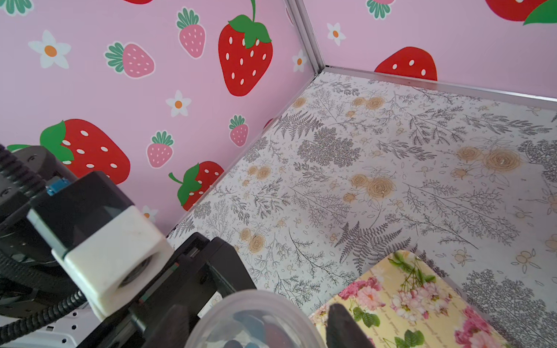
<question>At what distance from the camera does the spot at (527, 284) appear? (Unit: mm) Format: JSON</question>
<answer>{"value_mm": 320}</answer>
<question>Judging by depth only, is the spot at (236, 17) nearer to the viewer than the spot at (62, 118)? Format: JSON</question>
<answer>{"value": false}</answer>
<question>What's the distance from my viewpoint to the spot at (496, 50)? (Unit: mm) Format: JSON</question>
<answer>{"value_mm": 461}</answer>
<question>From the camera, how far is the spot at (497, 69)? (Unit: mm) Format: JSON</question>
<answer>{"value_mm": 479}</answer>
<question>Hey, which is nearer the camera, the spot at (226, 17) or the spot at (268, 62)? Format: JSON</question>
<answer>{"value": "spot at (226, 17)"}</answer>
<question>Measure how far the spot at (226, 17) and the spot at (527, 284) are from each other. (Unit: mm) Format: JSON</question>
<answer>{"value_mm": 717}</answer>
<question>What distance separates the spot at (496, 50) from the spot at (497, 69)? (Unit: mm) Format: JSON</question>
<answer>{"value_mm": 35}</answer>
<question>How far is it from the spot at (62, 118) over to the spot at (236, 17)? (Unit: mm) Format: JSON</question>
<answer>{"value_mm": 464}</answer>
